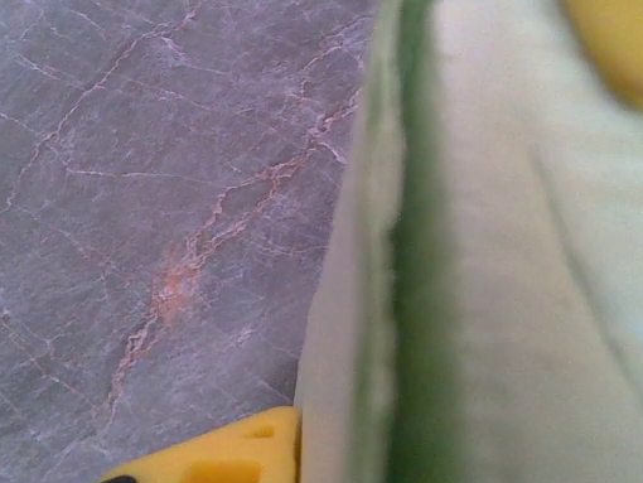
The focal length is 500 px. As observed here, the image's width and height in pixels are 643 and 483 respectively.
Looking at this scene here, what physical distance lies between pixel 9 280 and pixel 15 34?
3.19 inches

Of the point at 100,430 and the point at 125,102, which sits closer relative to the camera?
the point at 100,430

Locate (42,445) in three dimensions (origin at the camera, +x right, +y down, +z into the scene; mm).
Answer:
(-60, 44, 105)

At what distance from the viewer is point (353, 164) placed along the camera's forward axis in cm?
14.4

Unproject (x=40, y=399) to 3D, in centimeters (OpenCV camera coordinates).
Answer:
(-6.2, 3.5, 10.8)

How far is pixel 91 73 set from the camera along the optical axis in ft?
0.479

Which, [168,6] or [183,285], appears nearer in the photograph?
[183,285]

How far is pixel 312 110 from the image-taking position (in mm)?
154

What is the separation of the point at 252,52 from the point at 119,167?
0.193 feet

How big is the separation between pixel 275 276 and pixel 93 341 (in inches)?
1.82

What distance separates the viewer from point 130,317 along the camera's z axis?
4.68 inches

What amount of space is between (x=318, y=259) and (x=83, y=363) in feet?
0.205

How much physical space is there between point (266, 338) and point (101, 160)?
67 mm

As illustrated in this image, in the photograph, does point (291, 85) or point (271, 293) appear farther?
point (291, 85)

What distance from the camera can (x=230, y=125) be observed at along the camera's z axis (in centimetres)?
14.7

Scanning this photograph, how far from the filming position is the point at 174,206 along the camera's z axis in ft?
0.436

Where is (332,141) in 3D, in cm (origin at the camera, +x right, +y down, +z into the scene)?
(0.3, -3.0, 15.1)

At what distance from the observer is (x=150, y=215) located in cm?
13.1

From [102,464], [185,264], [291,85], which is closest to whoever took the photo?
[102,464]

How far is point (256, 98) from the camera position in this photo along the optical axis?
153 mm

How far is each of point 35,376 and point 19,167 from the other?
5.7 centimetres

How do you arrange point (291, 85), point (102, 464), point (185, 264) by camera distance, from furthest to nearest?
point (291, 85) > point (185, 264) > point (102, 464)

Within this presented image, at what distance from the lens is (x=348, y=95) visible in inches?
6.28
